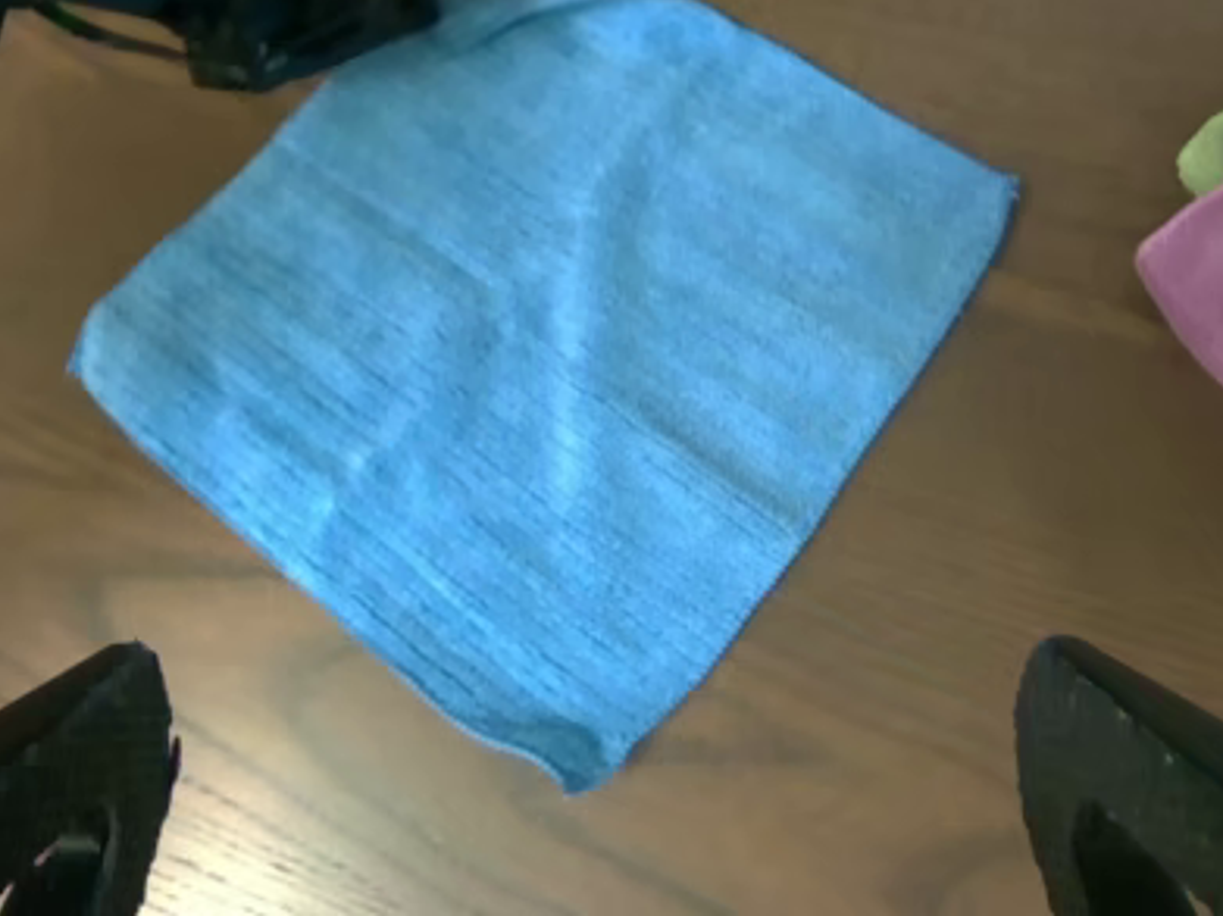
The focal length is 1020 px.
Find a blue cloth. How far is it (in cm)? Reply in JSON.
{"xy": [514, 354], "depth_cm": 41.5}
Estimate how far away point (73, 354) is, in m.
0.440
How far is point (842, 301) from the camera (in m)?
0.407
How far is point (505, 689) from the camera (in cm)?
37.0
